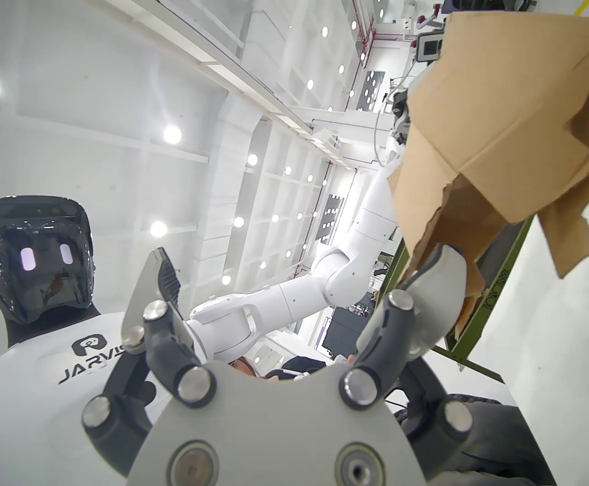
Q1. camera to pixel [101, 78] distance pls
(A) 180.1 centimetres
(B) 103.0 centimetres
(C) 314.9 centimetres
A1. C

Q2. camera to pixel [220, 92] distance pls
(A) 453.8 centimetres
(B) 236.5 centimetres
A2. A

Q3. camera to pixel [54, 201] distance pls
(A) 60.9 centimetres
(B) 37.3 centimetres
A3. B

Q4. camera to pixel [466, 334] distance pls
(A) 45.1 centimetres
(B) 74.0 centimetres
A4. B

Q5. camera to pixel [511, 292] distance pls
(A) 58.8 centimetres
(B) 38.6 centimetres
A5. B

